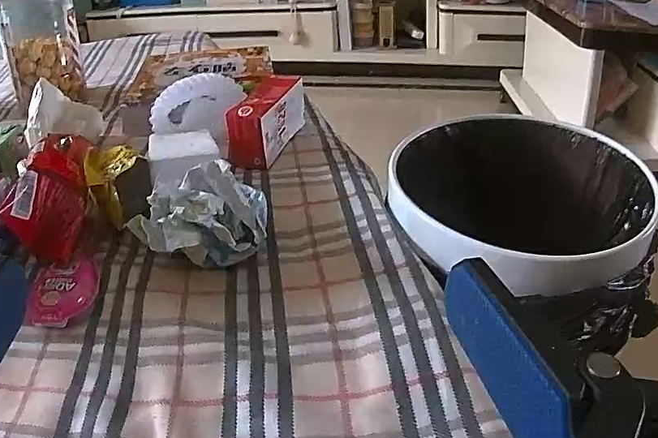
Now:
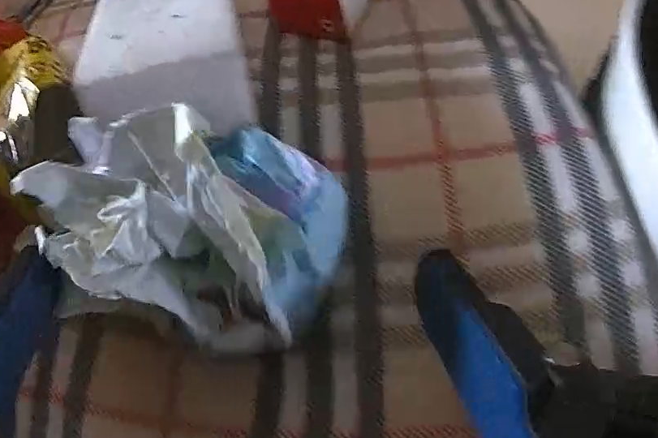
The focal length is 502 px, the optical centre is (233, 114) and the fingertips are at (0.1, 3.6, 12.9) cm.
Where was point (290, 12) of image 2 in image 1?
[240, 156]
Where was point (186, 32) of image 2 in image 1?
[199, 148]
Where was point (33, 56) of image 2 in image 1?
[128, 150]
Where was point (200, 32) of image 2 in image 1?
[204, 151]
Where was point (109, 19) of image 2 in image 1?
[158, 143]
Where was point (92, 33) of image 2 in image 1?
[150, 147]
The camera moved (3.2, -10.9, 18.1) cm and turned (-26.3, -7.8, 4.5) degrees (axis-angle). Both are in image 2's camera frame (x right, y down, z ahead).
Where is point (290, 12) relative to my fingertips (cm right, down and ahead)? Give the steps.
Match in image 1: (240, 156)
Lens distortion: small
With the camera's turn undone = (240, 156) rotated by (26.3, 7.8, -4.5) degrees = (307, -89)
Shift in y = -89 - 12 = -101 px
Pixels from centre = -89 - 114 = -203 px
Depth = (focal length · move down - pixels from centre · move ahead) / shift = (502 · (-10.9) - (-203) · 18.1) / (-101) = (-5471.8 - (-3674.3)) / (-101) = -1797.5 / (-101) = 17.8 cm
Right of the camera = (x - centre x) · depth / focal length = (290 - 233) · 17.8 / 502 = 2.0 cm
Down from the camera = (y - centre y) · depth / focal length = (12 - 114) · 17.8 / 502 = -3.6 cm
Offset = (right, down, depth) - fingertips = (2.0, -3.6, 17.8) - (0.1, 3.6, 12.9) = (1.9, -7.2, 4.9) cm
Would the fingertips close on that exact spot? no
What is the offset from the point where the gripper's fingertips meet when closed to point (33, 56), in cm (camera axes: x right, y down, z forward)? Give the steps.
Match in image 1: (128, 150)
Lens distortion: small
With the camera's turn undone = (128, 150) rotated by (26.3, 7.8, -4.5) degrees = (188, -83)
Shift in x = 188 - 33 = 155 px
Pixels from centre = 188 - 233 = -45 px
Depth = (focal length · move right - pixels from centre · move ahead) / shift = (502 · 3.2 - (-45) · 18.1) / 155 = (1606.4 - (-814.5)) / 155 = 2420.9 / 155 = 15.6 cm
Right of the camera ≈ -6.6 cm
Down from the camera ≈ -1.9 cm
Offset = (right, down, depth) - fingertips = (-6.6, -1.9, 15.6) - (0.1, 3.6, 12.9) = (-6.7, -5.5, 2.7) cm
Would the fingertips close on that exact spot? no
